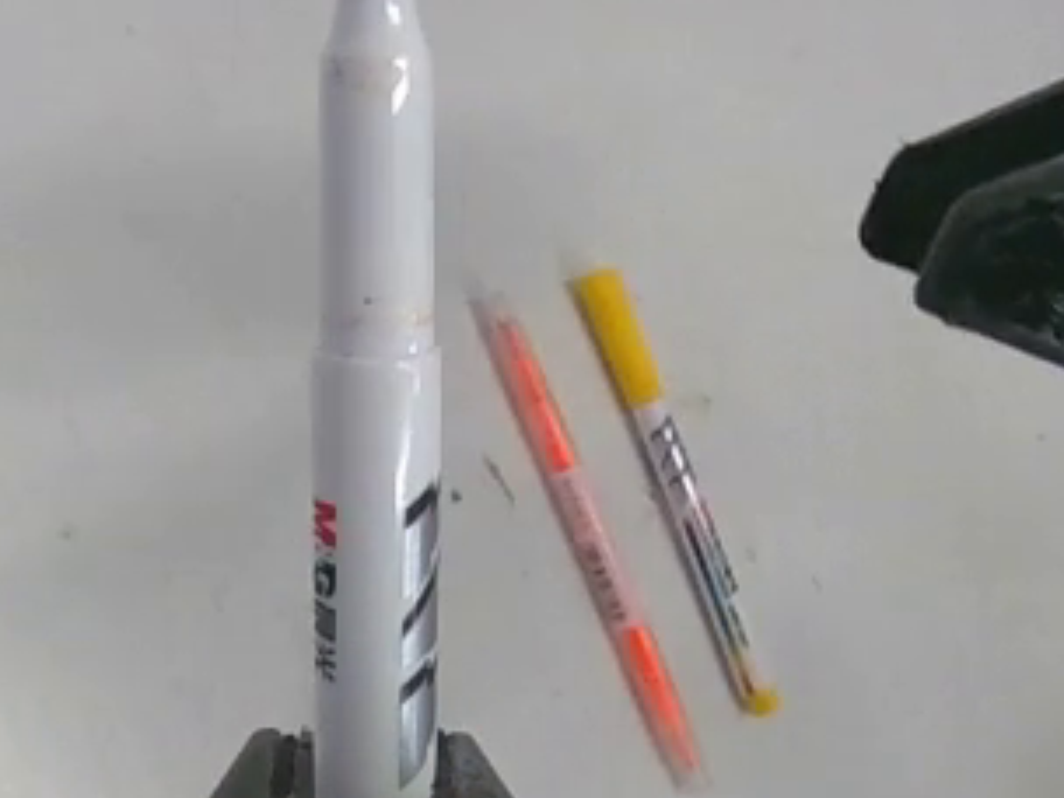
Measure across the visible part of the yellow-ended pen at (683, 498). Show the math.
Real size: about 14.1 cm
Edges: (592, 270), (769, 712)
Apparent size = sqrt((769 - 592)^2 + (712 - 270)^2) = 476 px
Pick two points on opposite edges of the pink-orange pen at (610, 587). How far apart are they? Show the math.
Real size: about 15.2 cm
Edges: (487, 295), (692, 782)
Apparent size = sqrt((692 - 487)^2 + (782 - 295)^2) = 528 px
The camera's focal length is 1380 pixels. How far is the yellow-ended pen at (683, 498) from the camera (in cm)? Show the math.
Depth = focal length * real size / apparent size = 1380 * 14.1 / 476 = 40.9 cm
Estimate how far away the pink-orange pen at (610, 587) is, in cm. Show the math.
Depth = focal length * real size / apparent size = 1380 * 15.2 / 528 = 39.7 cm
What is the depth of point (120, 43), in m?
0.34
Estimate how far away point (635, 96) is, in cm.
44.1
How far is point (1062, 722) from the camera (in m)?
0.50
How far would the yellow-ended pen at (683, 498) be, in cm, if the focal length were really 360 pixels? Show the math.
Depth = focal length * real size / apparent size = 360 * 14.1 / 476 = 10.7 cm
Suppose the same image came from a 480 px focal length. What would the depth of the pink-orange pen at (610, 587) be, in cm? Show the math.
Depth = focal length * real size / apparent size = 480 * 15.2 / 528 = 13.8 cm
